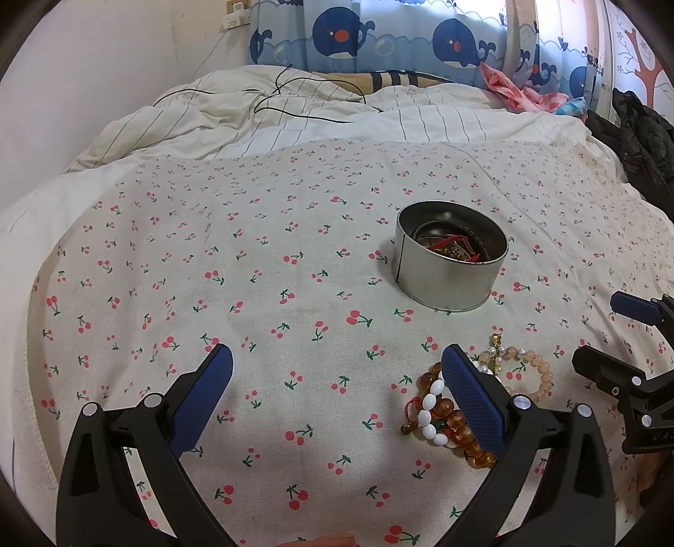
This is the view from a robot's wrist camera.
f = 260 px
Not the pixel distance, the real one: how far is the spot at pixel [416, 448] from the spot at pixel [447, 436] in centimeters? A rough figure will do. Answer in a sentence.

The distance is about 2cm.

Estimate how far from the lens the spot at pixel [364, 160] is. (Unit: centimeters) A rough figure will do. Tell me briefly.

Around 37cm.

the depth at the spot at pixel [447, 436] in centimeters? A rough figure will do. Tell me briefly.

12cm, roughly.

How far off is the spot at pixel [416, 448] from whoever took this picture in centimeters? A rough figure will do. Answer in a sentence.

That's 12cm.

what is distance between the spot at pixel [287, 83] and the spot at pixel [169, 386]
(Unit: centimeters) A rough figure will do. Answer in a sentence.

They're about 87cm apart.

